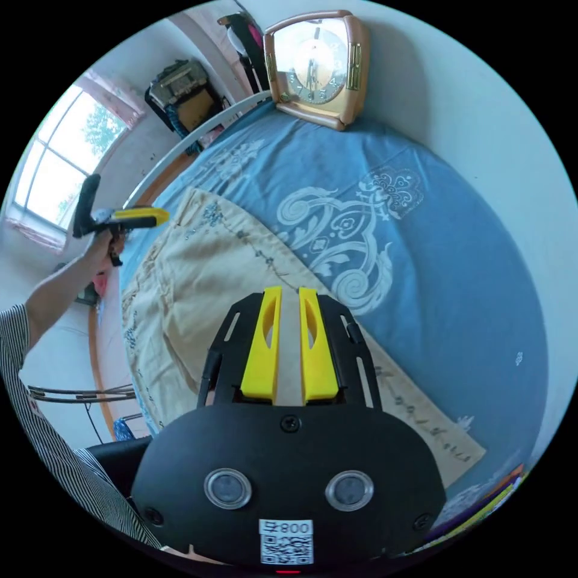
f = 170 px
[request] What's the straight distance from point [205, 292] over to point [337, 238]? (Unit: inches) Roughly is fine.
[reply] 9
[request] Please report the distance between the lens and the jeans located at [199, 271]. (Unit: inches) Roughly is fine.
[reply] 11
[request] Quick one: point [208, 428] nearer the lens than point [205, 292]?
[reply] yes
